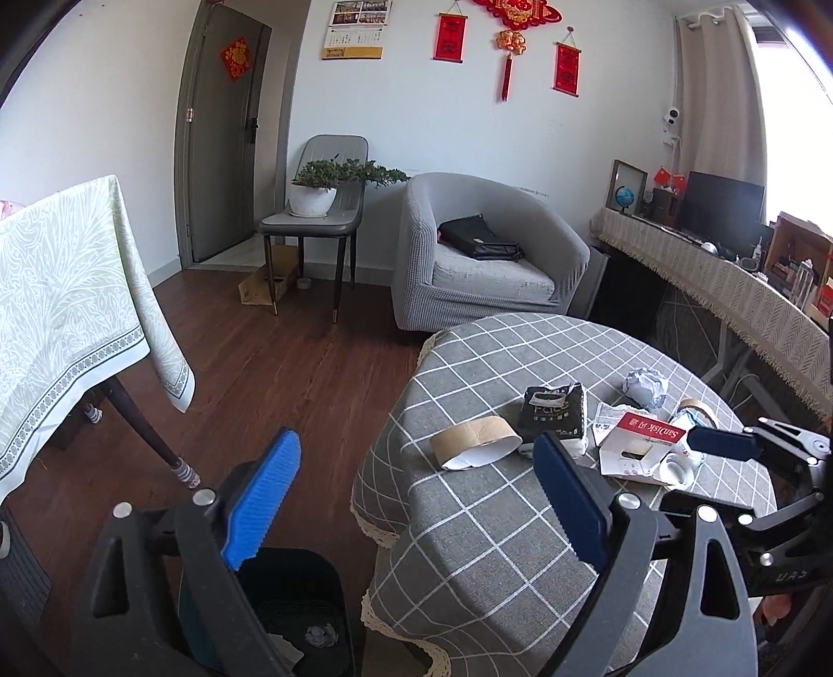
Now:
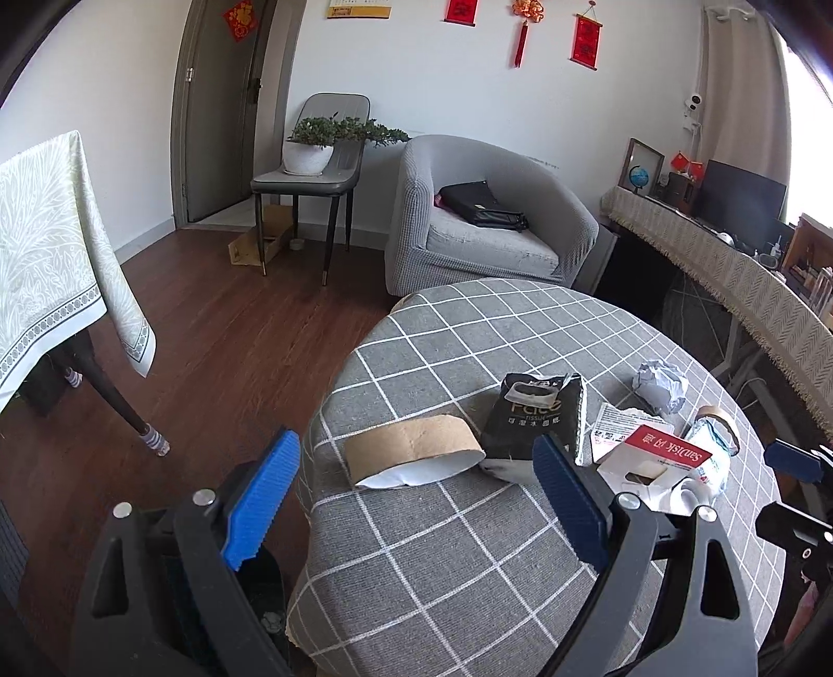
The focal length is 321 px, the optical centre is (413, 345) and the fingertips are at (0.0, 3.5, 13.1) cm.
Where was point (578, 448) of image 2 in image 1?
[583, 435]
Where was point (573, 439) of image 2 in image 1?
[580, 426]
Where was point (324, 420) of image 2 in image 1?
[403, 429]
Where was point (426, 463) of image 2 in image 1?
[483, 449]
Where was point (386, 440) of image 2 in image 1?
[458, 434]
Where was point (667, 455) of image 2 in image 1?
[650, 434]
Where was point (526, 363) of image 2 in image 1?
[539, 379]
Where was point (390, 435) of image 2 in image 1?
[460, 430]
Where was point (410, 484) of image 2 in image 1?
[473, 465]
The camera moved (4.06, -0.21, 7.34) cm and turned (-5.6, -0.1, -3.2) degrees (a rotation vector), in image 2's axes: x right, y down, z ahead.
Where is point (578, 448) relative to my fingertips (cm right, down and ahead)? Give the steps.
In image 1: (583, 435)
Lens distortion: too large to triangulate
Depth ≈ 13.9 cm
Right of the camera ≈ 8.2 cm
Down from the camera ≈ 5.1 cm
Offset = (right, down, depth) - fingertips = (8.2, 5.1, 13.9) - (0.0, 3.5, 13.1) = (8.2, 1.6, 0.8) cm
Would closing now pinch that exact spot? no
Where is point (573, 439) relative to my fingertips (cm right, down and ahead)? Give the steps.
In image 1: (580, 426)
Lens distortion: too large to triangulate
Depth ≈ 14.3 cm
Right of the camera ≈ 8.1 cm
Down from the camera ≈ 4.8 cm
Offset = (right, down, depth) - fingertips = (8.1, 4.8, 14.3) - (0.0, 3.5, 13.1) = (8.1, 1.3, 1.2) cm
Would closing now pinch that exact spot? no
